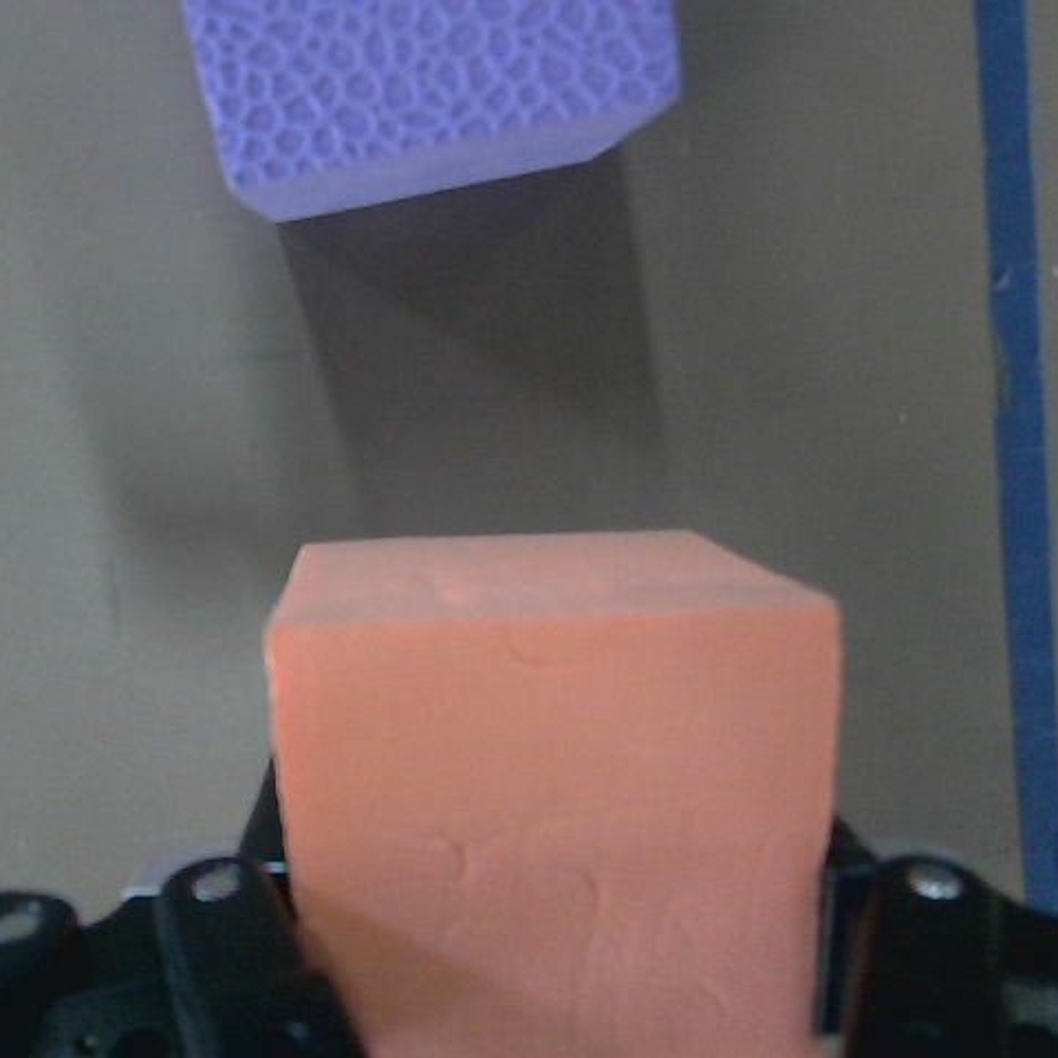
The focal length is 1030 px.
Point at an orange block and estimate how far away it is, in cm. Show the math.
Pixel: (554, 748)
Endpoints: (281, 794), (832, 794)
Size in the image = 832 - 281 = 551 px
True size: about 6.1 cm
Distance from the camera = focal length * true size / size in the image = 1030 * 6.1 / 551 = 11.4 cm
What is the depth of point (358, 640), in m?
0.110
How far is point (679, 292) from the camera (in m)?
0.195
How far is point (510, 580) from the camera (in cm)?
13.5
